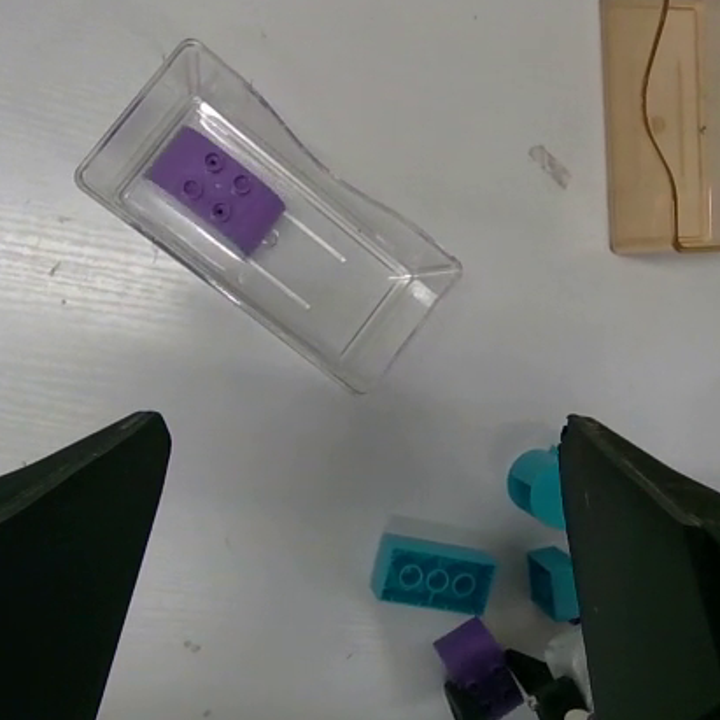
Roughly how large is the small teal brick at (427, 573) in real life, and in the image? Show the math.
Actual span ≈ 6.8 cm
Edge pixels: (376, 564), (491, 586)
Span in the image = √((491 − 376)² + (586 − 564)²) = 117 px
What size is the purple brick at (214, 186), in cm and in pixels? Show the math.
Actual span ≈ 6.3 cm
Edge pixels: (165, 147), (269, 231)
Span in the image = √((269 − 165)² + (231 − 147)²) = 134 px
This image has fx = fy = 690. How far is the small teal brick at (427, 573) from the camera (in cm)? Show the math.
Distance from the camera = focal length × actual span ÷ span in the image = 690 × 6.8 ÷ 117 = 40.1 cm
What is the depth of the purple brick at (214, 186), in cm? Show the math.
Distance from the camera = focal length × actual span ÷ span in the image = 690 × 6.3 ÷ 134 = 32.4 cm
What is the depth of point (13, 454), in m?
0.345
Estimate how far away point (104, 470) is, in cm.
12.3
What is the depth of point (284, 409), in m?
0.375
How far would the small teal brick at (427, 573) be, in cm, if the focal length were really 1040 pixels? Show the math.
Distance from the camera = focal length × actual span ÷ span in the image = 1040 × 6.8 ÷ 117 = 60.4 cm
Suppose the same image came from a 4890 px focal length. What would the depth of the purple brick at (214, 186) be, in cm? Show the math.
Distance from the camera = focal length × actual span ÷ span in the image = 4890 × 6.3 ÷ 134 = 229.9 cm
